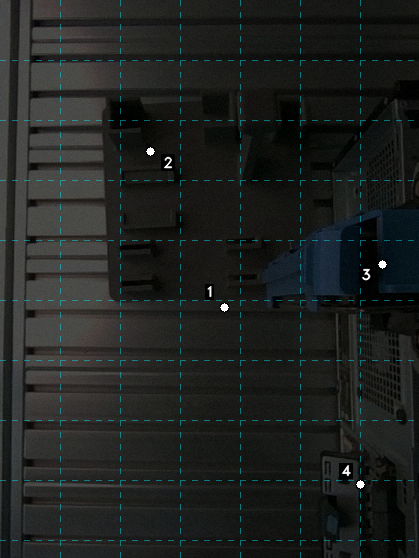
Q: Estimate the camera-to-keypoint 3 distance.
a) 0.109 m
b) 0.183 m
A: a
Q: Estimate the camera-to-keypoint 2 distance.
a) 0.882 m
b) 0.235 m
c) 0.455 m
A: c
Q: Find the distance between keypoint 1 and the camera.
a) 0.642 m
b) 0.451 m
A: b
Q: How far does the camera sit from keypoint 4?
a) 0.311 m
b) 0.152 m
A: a
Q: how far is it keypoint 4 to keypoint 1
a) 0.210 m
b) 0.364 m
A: a
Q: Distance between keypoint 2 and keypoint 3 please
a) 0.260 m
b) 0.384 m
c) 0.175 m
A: b
